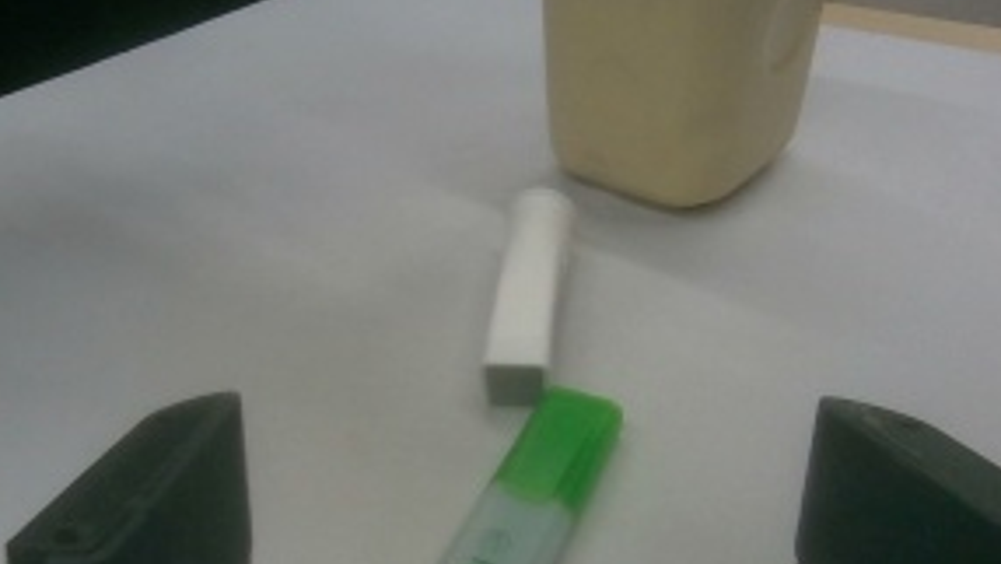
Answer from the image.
Find the depth of the white cap-like tube at <530, 289>.
A) 13.4 cm
B) 24.1 cm
C) 43.3 cm
Answer: B
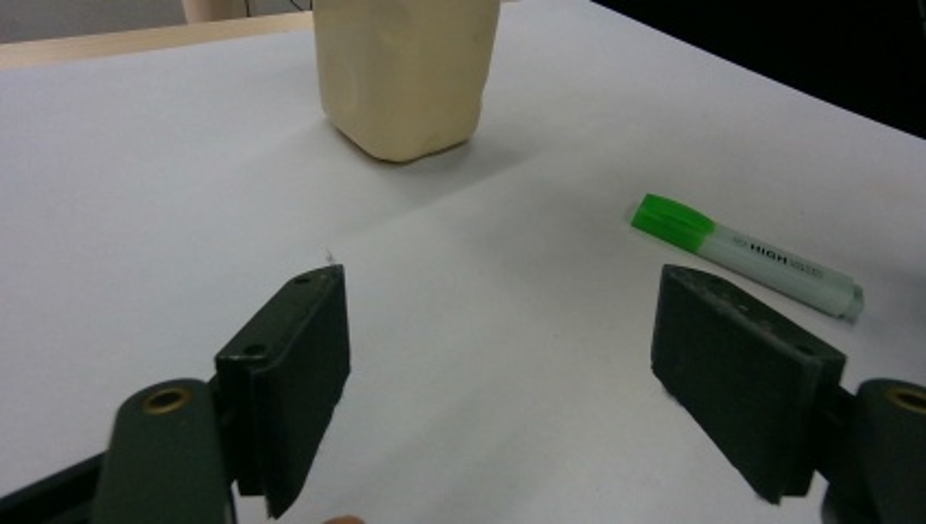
Find the depth of the green highlighter.
A) 13.6 cm
B) 78.4 cm
C) 43.8 cm
D) 24.4 cm
Answer: D
